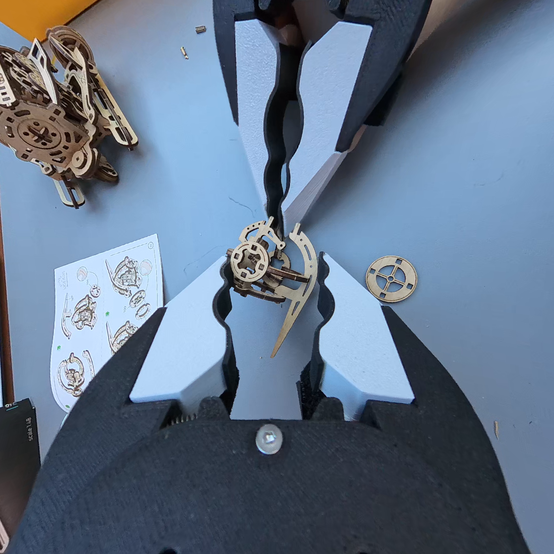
Q: Depth-wise, how much farther is the loose wooden disc @ (391, 278) than the wooden model @ (267, 269)?
A: 3.0 centimeters
Q: Depth-wise, how much farther is point (79, 202) than point (379, 98)?
A: 12.9 centimeters
Q: Depth-wise, how much farther is point (19, 235) than point (524, 95)?
A: 13.9 centimeters
Q: Depth-wise, how much farther is point (149, 294) than point (499, 207)?
A: 7.1 centimeters
Q: What's the camera depth reading for point (545, 442)?
A: 12.4 centimeters
Q: Estimate the true distance between the loose wooden disc @ (391, 278) and the wooden model @ (267, 269).
A: 8.5 centimeters
